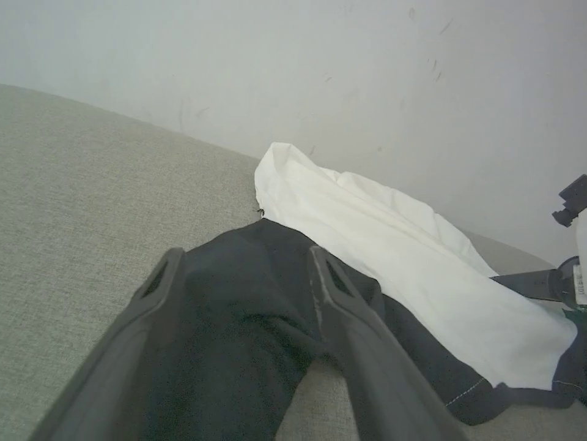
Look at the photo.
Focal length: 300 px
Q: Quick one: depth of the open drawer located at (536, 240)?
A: can't see any open drawer
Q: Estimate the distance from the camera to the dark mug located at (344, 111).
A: dark mug not found
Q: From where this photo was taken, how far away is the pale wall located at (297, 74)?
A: 51.7 cm
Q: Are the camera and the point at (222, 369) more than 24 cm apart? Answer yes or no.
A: no
